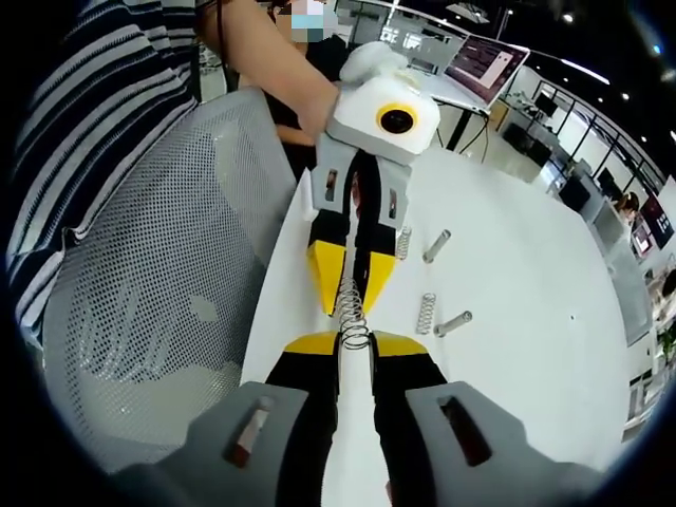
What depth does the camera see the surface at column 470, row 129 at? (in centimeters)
285.6 cm
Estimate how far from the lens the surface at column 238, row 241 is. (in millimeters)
238 mm
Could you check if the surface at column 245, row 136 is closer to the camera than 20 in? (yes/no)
yes
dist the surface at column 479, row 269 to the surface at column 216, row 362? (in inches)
14.9 in
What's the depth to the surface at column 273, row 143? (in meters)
0.280 m
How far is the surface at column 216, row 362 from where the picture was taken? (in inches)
6.9 in
